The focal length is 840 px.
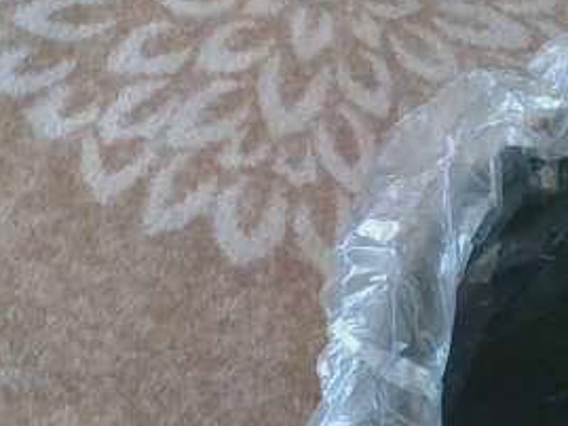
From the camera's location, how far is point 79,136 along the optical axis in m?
0.505

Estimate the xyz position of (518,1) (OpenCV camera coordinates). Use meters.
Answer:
(0.167, -0.149, 0.599)

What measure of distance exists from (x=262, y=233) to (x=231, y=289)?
41mm

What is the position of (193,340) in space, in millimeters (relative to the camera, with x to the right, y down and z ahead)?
(-48, 68, 442)

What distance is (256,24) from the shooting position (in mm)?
564

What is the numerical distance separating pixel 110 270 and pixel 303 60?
0.626 ft

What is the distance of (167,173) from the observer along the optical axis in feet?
1.627

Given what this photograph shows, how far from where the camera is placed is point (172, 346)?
439mm

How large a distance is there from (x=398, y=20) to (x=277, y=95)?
10.9 cm

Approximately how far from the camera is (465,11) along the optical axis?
589 mm

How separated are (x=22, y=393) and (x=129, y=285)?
7.9cm

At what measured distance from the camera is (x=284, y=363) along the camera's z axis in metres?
0.439

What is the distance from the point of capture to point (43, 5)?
554mm

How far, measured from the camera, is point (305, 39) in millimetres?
561

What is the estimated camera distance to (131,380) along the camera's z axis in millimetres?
427

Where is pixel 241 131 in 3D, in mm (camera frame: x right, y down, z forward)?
(-24, -48, 517)
